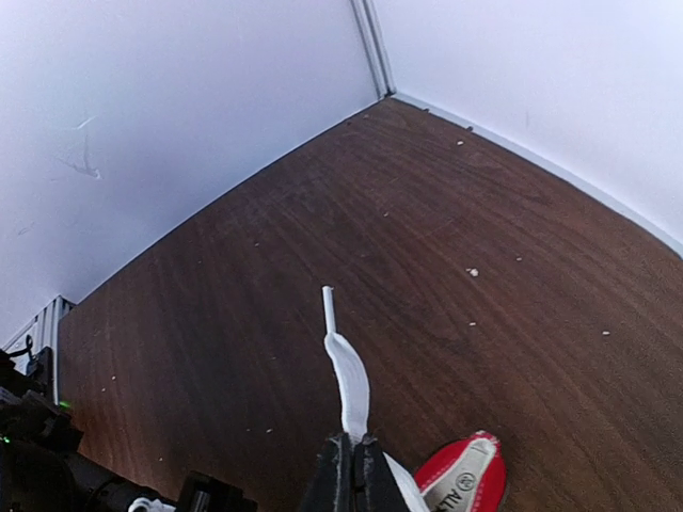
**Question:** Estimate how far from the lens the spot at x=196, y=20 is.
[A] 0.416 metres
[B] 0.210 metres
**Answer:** [A] 0.416 metres

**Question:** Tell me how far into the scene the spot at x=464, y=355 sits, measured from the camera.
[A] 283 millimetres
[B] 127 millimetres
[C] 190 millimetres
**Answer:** [A] 283 millimetres

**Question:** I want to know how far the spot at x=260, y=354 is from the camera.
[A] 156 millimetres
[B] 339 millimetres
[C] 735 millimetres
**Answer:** [B] 339 millimetres

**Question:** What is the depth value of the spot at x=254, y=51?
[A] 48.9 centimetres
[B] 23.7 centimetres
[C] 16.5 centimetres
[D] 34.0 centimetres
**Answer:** [A] 48.9 centimetres

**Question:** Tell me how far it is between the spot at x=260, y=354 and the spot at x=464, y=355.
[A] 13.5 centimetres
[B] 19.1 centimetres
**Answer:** [B] 19.1 centimetres

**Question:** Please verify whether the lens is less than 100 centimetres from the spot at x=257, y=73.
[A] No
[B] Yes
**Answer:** [B] Yes

